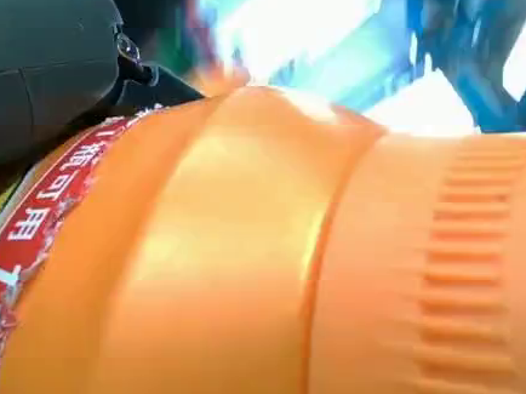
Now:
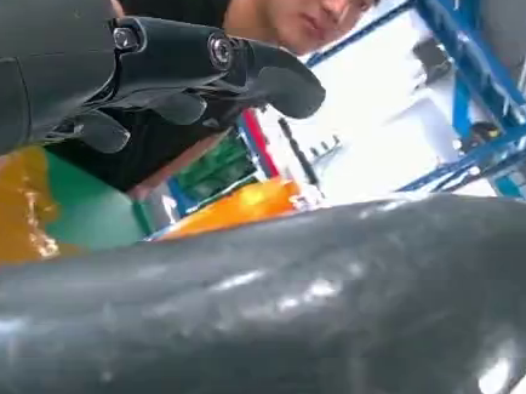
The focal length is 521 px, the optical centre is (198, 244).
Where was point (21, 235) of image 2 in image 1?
out of view
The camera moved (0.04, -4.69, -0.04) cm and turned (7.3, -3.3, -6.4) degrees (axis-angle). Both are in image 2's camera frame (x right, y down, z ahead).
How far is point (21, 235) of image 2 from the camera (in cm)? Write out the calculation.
Match in image 1: out of view, so can't triangulate
Depth ≈ 54.0 cm
